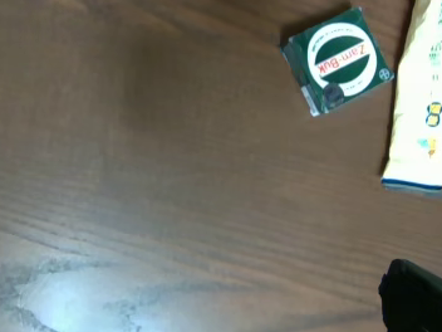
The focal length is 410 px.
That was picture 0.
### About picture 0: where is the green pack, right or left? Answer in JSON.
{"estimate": "right"}

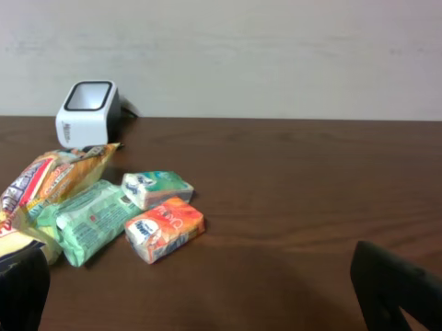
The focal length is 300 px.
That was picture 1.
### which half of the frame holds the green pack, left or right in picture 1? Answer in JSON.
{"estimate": "left"}

